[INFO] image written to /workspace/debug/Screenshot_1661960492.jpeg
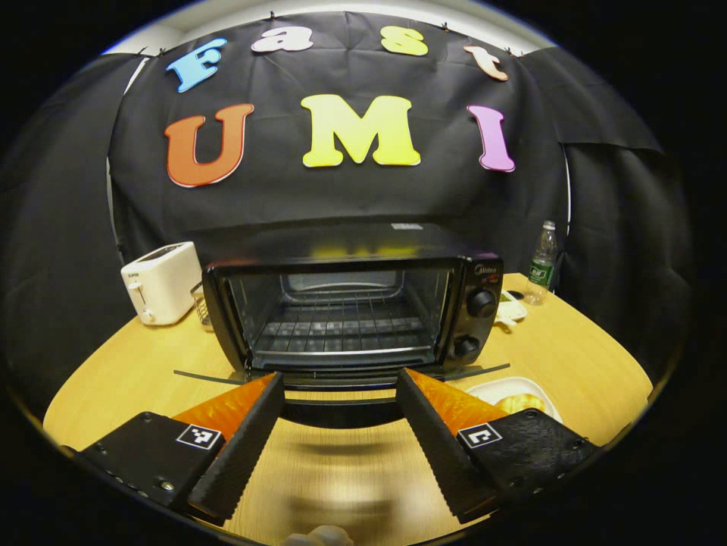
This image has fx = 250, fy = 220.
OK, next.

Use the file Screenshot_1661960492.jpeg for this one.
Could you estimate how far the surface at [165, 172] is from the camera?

0.485 meters.

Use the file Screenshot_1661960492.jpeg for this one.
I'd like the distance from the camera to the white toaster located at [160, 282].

0.354 meters.

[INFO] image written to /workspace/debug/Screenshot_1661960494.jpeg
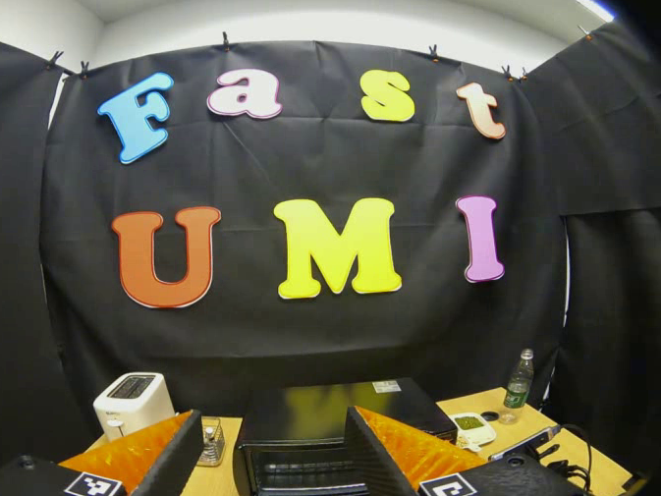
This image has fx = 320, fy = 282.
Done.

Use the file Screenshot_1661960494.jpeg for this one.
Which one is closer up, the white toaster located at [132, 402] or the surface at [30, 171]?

The white toaster located at [132, 402].

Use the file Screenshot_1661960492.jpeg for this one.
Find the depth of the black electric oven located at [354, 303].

0.428 meters.

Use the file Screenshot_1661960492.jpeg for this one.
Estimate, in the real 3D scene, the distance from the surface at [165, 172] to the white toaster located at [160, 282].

0.442 meters.

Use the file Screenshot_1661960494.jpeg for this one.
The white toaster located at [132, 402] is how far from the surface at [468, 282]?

0.921 meters.

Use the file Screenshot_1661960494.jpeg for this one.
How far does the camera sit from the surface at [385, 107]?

0.901 meters.

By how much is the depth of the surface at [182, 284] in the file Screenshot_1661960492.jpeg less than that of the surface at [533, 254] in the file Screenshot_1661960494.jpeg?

0.489 meters.

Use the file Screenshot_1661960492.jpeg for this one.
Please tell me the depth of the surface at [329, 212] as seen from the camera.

0.624 meters.

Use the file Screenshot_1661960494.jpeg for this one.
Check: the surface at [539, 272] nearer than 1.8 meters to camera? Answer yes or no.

Yes.

